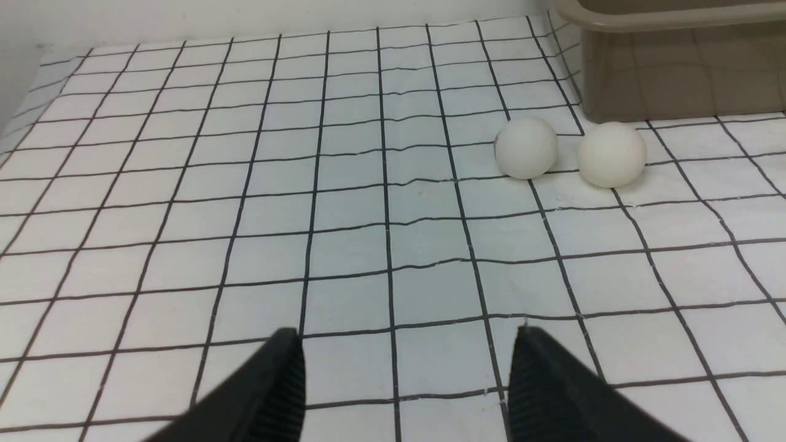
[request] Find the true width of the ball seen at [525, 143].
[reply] Probably around 39 millimeters.
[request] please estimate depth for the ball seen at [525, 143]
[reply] Close to 341 millimeters.
